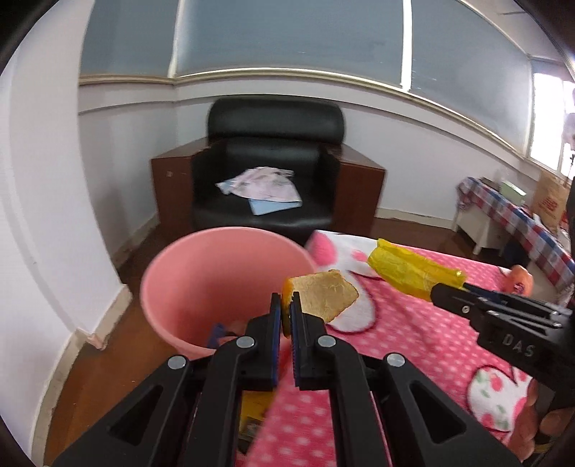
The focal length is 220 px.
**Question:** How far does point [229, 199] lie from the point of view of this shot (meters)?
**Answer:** 0.852 m from the camera.

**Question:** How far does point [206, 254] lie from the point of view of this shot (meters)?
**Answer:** 0.342 m from the camera.

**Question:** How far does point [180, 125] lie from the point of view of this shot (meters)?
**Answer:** 1.291 m from the camera.

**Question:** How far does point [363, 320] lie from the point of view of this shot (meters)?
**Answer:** 0.259 m from the camera.

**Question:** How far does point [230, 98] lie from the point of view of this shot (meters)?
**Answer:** 1.110 m from the camera.

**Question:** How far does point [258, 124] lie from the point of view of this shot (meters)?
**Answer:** 1.125 m from the camera.

